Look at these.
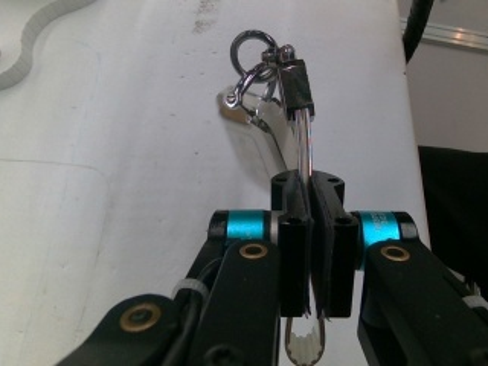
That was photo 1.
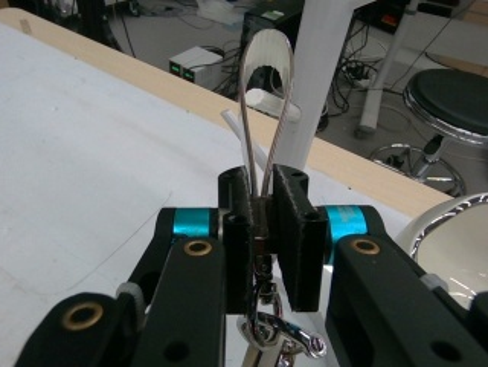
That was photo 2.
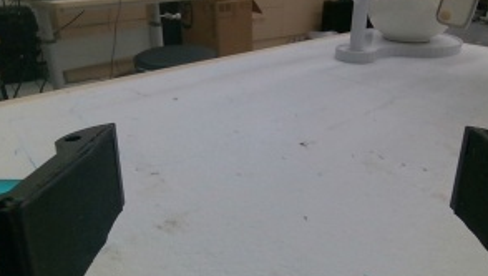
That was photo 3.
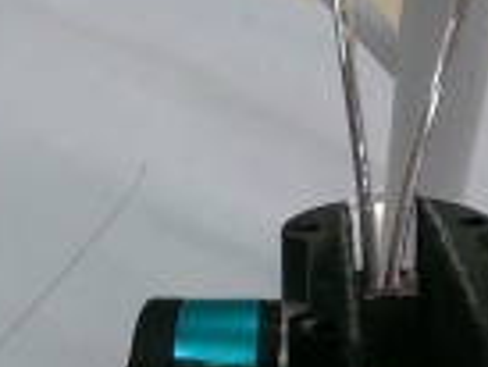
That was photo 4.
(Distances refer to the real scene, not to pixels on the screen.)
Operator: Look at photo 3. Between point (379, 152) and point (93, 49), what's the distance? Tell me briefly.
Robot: Point (379, 152) and point (93, 49) sit about 198.6 cm from each other.
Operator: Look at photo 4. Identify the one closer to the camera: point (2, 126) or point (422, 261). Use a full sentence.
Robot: Between point (2, 126) and point (422, 261), the one more in the foreground is point (422, 261).
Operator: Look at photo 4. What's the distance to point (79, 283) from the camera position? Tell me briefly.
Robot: Point (79, 283) lies at roughly 23.6 cm from the camera.
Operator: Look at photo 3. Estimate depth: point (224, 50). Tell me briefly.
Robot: The distance between the lens and point (224, 50) is 237.0 cm.
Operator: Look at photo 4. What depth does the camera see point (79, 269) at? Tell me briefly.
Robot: The camera's distance to point (79, 269) comes out to 24.0 cm.
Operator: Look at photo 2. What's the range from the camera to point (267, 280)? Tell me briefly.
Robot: Point (267, 280) is at a depth of 9.7 cm.
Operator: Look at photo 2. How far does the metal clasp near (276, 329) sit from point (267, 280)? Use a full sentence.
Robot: The vector from point (267, 280) to the metal clasp near (276, 329) has a length of 1.3 cm.
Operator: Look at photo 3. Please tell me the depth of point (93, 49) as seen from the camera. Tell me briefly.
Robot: Looking through the camera, point (93, 49) is about 196.1 cm away.
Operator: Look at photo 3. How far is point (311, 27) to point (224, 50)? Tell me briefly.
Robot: The estimated distance from point (224, 50) to point (311, 27) is 126.9 cm.
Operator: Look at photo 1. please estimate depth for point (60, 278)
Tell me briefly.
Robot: The depth of point (60, 278) is 25.7 cm.
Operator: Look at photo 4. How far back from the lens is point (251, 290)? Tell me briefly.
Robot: Point (251, 290) has a depth from the camera of 23.0 cm.
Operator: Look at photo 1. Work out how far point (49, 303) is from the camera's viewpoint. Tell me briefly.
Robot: The camera depth at point (49, 303) is 25.1 cm.
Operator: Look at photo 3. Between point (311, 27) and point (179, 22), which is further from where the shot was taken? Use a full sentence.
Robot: Given point (179, 22) and point (311, 27), the farther one from the lens is point (311, 27).
